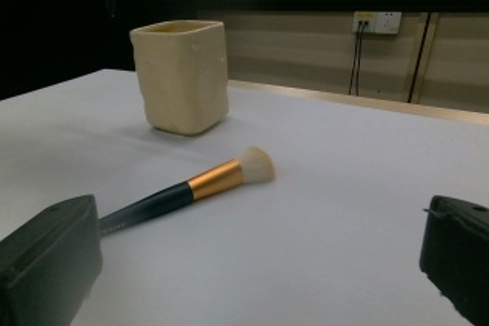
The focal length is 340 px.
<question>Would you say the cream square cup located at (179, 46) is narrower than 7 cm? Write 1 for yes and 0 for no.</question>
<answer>0</answer>
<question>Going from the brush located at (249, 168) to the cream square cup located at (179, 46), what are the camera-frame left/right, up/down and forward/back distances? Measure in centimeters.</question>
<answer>6.4 left, then 11.7 up, then 4.0 forward</answer>
